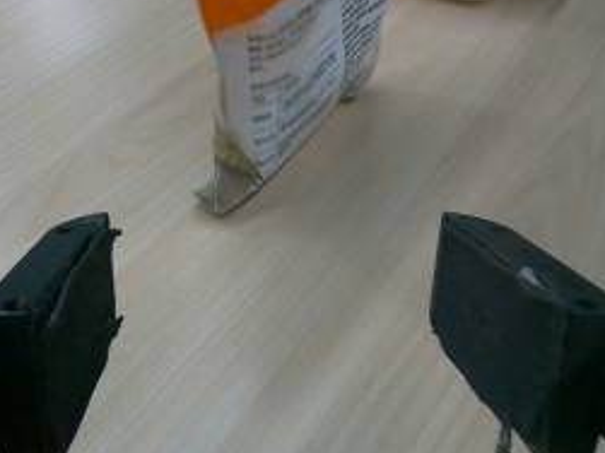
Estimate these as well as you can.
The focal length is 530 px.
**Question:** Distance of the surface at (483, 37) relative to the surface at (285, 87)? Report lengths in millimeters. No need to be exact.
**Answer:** Measured point to point, the surface at (285, 87) and the surface at (483, 37) are 186 mm apart.

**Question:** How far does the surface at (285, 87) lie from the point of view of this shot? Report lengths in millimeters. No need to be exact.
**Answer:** The camera sees the surface at (285, 87) at a depth of 217 mm.

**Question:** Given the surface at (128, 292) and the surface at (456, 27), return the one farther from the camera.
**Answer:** Of the surface at (128, 292) and the surface at (456, 27), the camera is farther from the surface at (456, 27).

